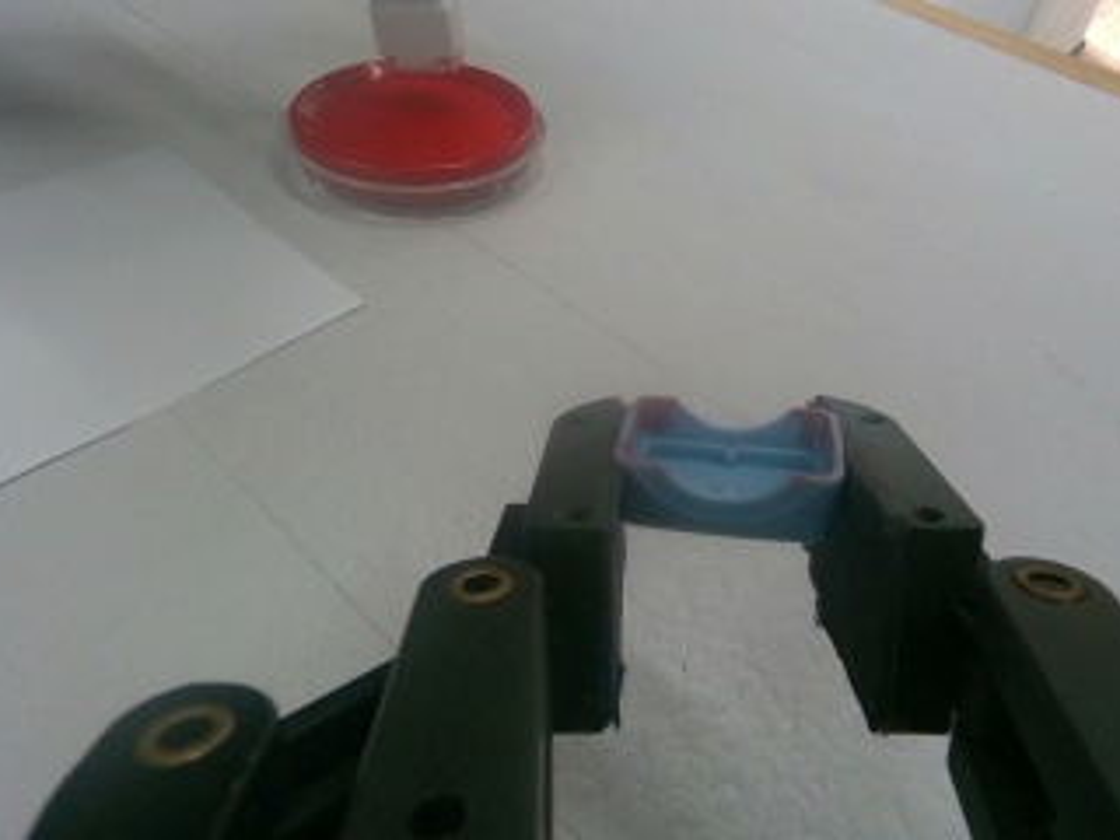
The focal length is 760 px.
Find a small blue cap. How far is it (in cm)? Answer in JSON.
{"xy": [726, 467], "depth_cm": 8.0}
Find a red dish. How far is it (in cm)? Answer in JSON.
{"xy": [414, 124], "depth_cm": 23.8}
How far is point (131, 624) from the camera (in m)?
0.134
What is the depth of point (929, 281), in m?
0.233
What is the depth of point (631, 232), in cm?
23.2
